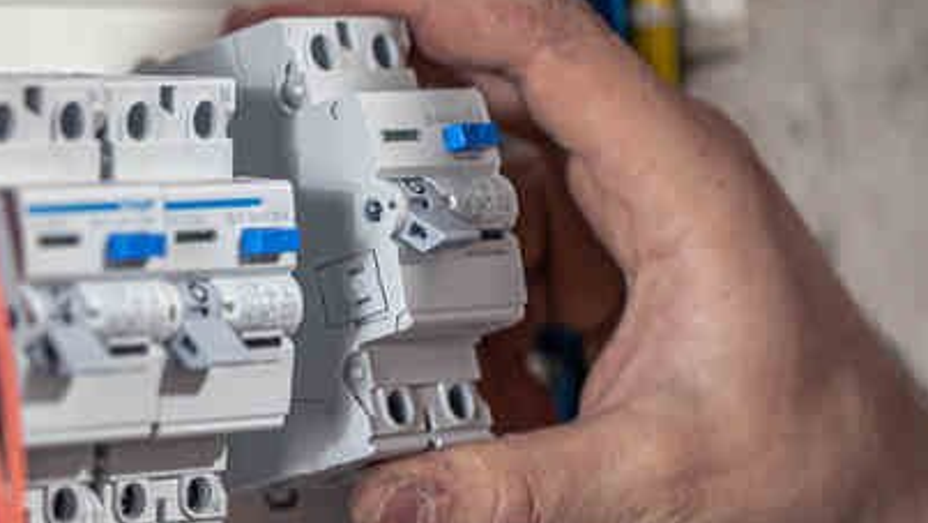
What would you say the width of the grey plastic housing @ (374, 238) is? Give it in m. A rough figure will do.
0.04 meters
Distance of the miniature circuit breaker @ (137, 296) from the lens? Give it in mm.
641 millimeters
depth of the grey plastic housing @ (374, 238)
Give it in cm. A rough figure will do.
68 centimeters
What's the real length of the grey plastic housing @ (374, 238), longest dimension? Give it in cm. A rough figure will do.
9 centimeters
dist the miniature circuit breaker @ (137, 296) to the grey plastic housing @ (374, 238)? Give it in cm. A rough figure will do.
6 centimeters
